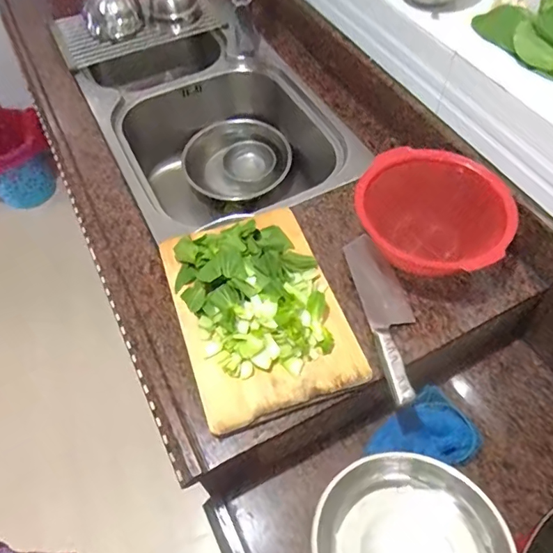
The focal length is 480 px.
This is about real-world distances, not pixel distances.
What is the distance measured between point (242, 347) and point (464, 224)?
14.94 inches

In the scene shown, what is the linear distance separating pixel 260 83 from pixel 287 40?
10.3cm

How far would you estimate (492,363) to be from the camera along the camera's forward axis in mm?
772

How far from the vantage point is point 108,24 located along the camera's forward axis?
95.9 cm

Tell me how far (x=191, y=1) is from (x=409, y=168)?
62.7cm

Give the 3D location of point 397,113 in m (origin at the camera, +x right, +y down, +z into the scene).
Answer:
(0.217, -0.292, 0.854)

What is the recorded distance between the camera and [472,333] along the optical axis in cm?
67.9

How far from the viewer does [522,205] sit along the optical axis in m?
0.682

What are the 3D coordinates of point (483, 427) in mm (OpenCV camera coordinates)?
(310, 227, 712)

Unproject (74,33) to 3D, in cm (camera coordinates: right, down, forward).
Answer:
(-42.1, -50.6, 99.3)

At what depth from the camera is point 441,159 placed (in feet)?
2.320

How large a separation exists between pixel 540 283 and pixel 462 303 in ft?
0.417

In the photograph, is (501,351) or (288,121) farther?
(288,121)

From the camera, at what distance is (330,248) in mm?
735

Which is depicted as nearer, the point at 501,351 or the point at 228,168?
the point at 501,351

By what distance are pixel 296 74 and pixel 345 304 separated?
0.562 m

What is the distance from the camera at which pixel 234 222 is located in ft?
2.439

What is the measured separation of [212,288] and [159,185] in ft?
1.616

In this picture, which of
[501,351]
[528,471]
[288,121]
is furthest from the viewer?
[288,121]

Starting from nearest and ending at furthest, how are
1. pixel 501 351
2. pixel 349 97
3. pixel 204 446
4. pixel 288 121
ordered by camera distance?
pixel 204 446 < pixel 501 351 < pixel 349 97 < pixel 288 121

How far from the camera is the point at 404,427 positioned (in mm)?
680

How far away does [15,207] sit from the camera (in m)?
1.710

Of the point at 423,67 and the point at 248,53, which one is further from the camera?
the point at 248,53
